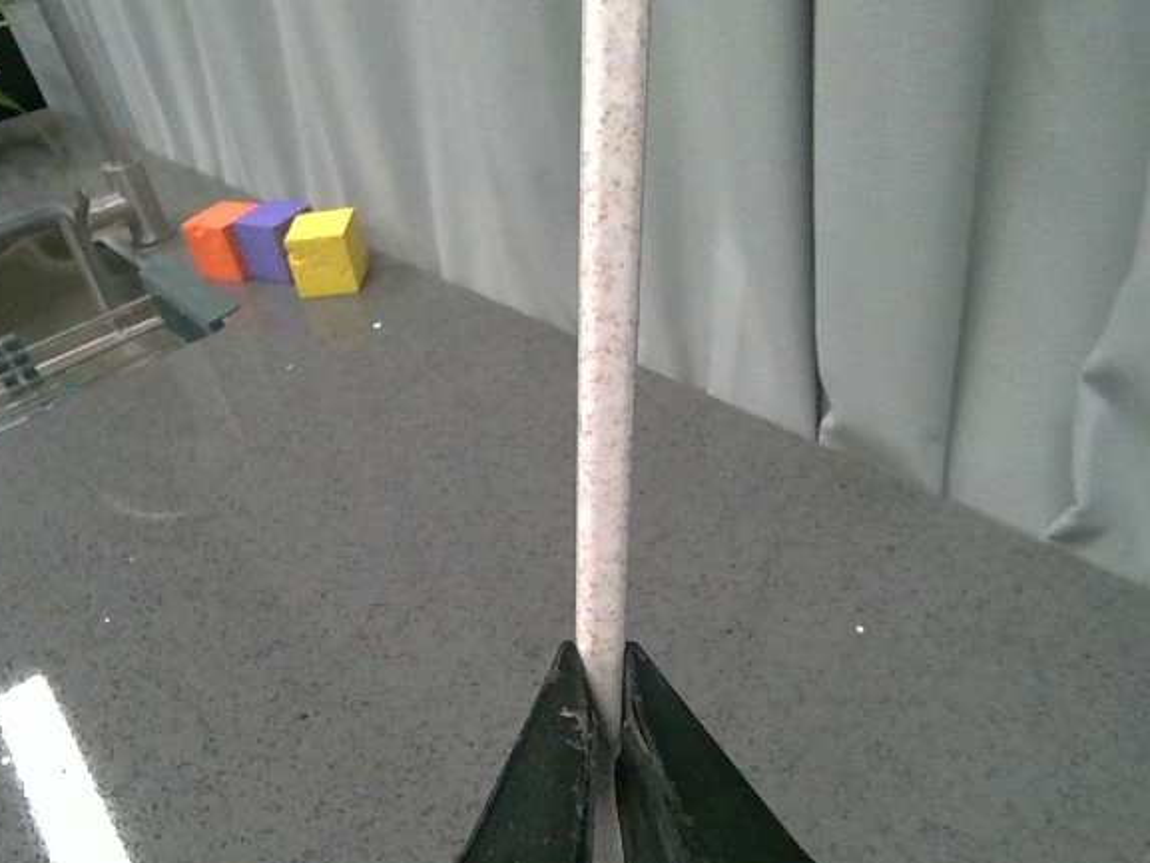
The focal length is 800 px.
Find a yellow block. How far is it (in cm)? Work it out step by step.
Position in the image: (327, 258)
Endpoints: (322, 213), (332, 294)
Size in the image = √((332 - 322)² + (294 - 213)²) = 82 px
Real size ≈ 7.6 cm
Depth = focal length · real size / size in the image = 800 · 7.6 / 82 = 74.1 cm
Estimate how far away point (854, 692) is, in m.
0.373
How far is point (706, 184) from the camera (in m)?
0.484
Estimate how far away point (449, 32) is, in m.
0.582
